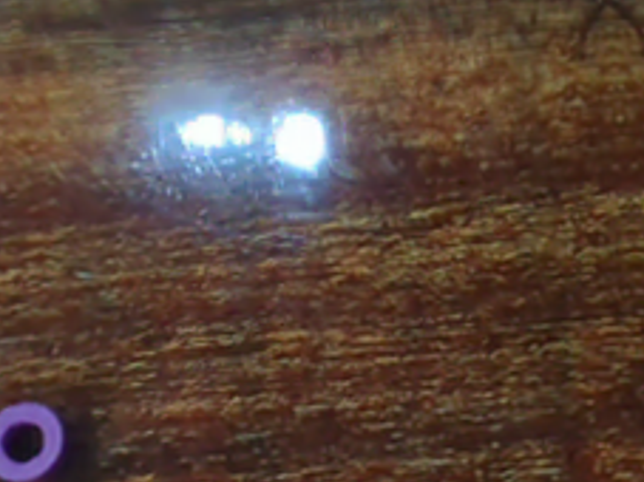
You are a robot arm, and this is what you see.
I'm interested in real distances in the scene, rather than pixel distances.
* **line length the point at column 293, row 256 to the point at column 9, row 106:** 3.3 inches
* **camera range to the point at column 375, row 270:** 12.8 inches
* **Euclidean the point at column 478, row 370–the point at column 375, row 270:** 1.4 inches
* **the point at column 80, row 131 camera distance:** 13.2 inches
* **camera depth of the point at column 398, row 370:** 12.6 inches
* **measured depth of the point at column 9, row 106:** 13.3 inches
